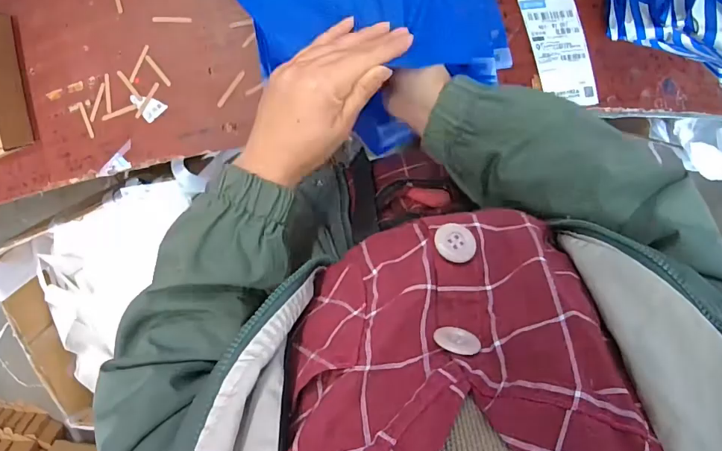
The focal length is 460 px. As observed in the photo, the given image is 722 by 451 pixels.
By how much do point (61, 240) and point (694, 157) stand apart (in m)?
1.495

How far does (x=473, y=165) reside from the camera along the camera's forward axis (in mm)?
329

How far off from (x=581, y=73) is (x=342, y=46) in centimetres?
34.7

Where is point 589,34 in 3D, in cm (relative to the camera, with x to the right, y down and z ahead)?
(29.2, -23.9, 48.3)

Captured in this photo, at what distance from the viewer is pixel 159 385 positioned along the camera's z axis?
266 millimetres

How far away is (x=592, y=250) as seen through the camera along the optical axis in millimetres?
231

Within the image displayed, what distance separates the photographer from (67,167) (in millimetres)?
492

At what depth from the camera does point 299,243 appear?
405 mm

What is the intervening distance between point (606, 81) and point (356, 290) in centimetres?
44.9

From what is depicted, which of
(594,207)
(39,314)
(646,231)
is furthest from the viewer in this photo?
(39,314)

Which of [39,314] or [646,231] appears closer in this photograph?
[646,231]

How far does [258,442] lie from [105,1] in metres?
0.525

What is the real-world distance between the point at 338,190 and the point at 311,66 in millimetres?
188

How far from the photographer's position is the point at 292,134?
0.307 meters

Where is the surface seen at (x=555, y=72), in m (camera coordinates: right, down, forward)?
(0.240, -0.187, 0.498)

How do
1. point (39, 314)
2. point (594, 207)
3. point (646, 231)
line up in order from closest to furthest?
point (646, 231), point (594, 207), point (39, 314)

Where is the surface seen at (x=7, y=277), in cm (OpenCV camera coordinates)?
(-67.7, 8.7, 68.9)

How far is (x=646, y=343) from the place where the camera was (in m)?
0.175

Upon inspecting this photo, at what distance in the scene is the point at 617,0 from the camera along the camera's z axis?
16.65 inches

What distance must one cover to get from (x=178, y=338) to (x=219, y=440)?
0.150 metres

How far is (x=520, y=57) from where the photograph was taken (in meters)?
0.491
